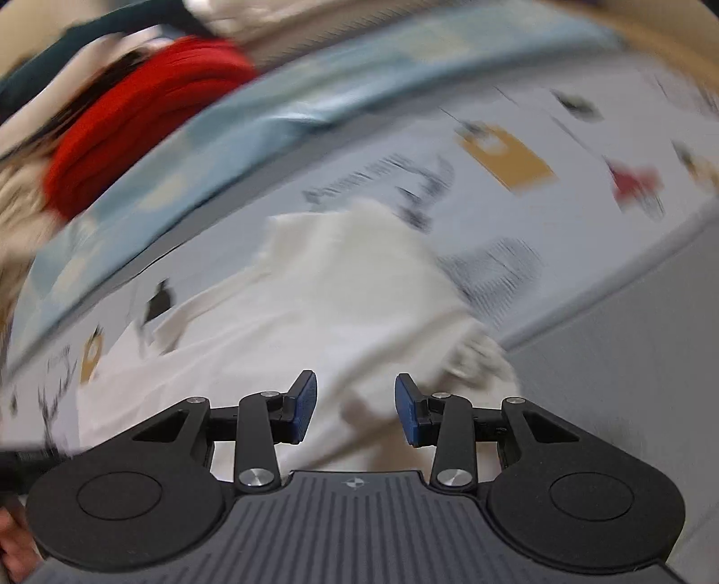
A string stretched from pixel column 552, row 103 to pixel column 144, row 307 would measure 61 centimeters.
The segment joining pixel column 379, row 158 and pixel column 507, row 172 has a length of 15 centimeters.
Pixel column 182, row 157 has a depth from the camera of 55 centimeters.
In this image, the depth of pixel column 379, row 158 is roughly 37 centimeters.
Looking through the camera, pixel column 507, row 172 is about 29 centimeters away.
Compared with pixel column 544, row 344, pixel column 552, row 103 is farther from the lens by 12 centimeters.
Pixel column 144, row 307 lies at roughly 41 centimeters from the camera.
